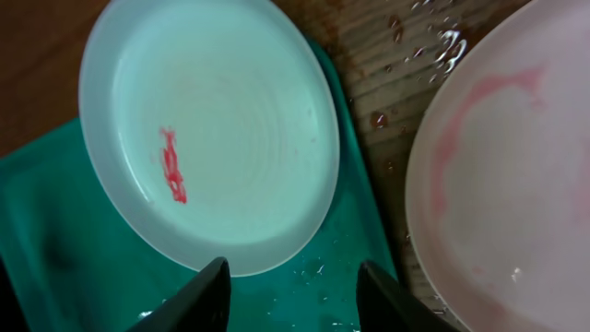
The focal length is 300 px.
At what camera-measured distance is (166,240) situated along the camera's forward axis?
0.227 m

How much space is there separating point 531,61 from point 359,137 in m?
0.089

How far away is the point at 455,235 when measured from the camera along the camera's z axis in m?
0.168

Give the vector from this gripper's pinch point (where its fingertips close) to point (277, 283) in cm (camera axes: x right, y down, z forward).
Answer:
(-1.1, 5.1, 12.1)

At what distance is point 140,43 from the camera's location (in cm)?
19.8

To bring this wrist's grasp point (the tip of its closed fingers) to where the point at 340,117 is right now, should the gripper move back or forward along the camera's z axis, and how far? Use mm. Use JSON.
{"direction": "forward", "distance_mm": 80}

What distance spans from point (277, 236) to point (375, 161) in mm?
78

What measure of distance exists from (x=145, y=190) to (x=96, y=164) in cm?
4.1

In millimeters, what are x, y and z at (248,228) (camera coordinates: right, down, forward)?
(-30, 44, 208)

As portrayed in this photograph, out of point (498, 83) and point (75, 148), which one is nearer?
point (498, 83)

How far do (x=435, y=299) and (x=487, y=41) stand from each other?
14.3cm

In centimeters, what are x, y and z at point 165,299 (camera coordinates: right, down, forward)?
(-11.3, 12.0, 26.5)

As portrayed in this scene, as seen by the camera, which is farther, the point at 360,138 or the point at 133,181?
the point at 133,181

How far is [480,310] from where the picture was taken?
158 mm

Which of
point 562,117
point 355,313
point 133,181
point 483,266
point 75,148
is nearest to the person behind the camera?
point 562,117

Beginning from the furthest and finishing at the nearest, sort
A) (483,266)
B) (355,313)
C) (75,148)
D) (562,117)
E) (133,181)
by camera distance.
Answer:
(75,148)
(133,181)
(355,313)
(483,266)
(562,117)

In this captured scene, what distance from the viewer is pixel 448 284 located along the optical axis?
6.28 inches

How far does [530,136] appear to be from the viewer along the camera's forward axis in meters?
0.147

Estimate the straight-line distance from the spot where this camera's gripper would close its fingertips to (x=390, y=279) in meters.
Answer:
0.032

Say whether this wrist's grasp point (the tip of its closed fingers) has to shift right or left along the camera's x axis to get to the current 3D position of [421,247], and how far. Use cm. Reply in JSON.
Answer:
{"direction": "right", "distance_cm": 7.1}

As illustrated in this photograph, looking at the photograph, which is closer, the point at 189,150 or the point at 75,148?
the point at 189,150

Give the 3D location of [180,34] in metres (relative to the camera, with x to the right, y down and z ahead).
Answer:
(-0.071, -0.082, 0.188)

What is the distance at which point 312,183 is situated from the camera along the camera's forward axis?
0.181 meters

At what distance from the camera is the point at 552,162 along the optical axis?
0.478ft

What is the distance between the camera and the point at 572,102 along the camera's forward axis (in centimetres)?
13.9

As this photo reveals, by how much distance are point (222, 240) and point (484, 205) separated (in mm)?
167

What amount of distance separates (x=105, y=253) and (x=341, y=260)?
0.233m
